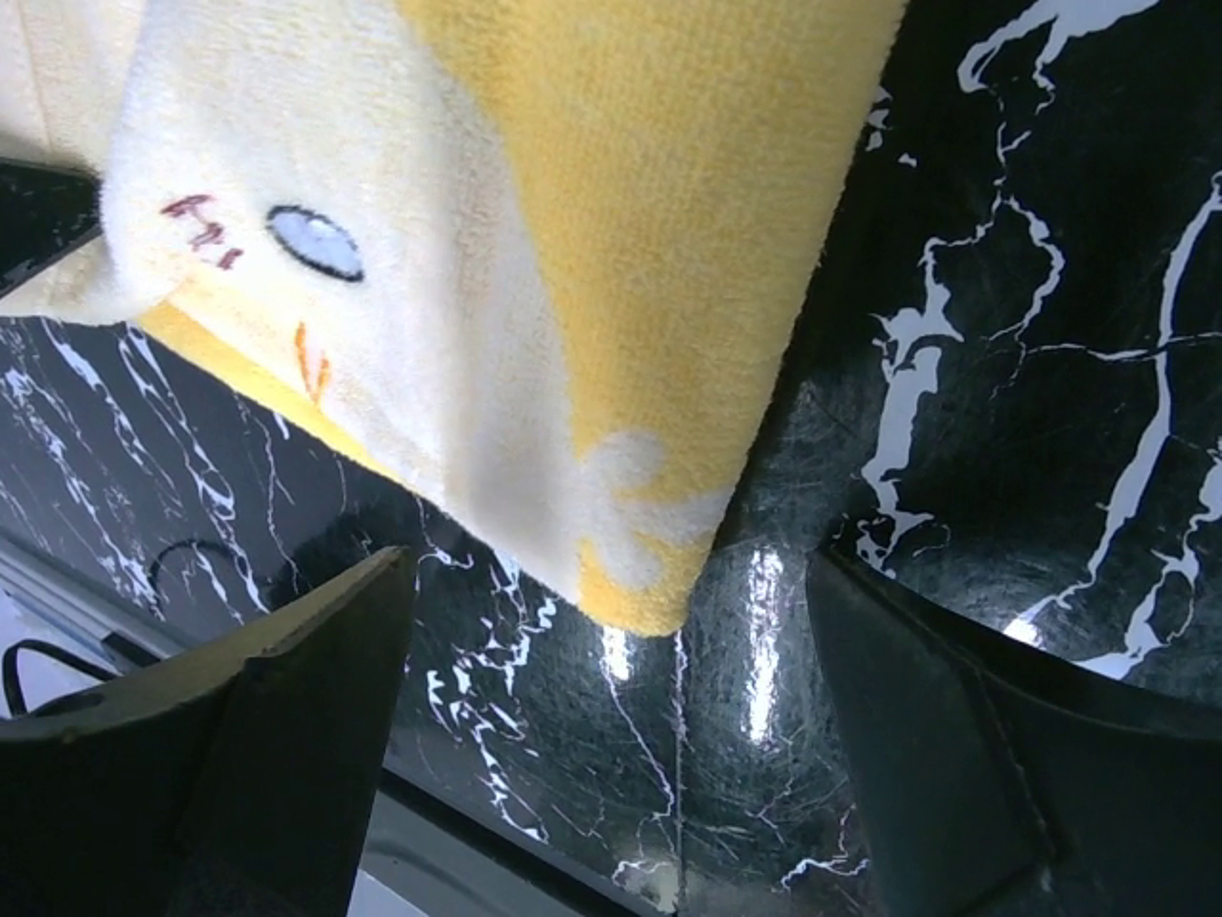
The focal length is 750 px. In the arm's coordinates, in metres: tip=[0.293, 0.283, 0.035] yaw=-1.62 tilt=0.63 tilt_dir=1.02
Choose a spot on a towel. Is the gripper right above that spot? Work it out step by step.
Towel: pixel (499, 239)
Spot straight below the gripper: (609, 564)
Gap right in the image ≈ -0.013 m
Gap up in the image ≈ 0.065 m
Image right, in the arm's axes = (cos(yaw), sin(yaw)) = (cos(-1.62), sin(-1.62)) = (-0.049, -0.999)
Image up, in the arm's axes = (-sin(yaw), cos(yaw)) = (0.999, -0.049)
Move = gap right × image right + gap up × image up = -0.013 × (-0.049, -0.999) + 0.065 × (0.999, -0.049) = (0.066, 0.010) m
New position = tip + move = (0.293, 0.283) + (0.066, 0.010) = (0.359, 0.293) m
Distance to move = √(0.066² + 0.010²) = 0.067 m
Lined up (within 0.02 m)? 0.067 ≥ 0.02, so no
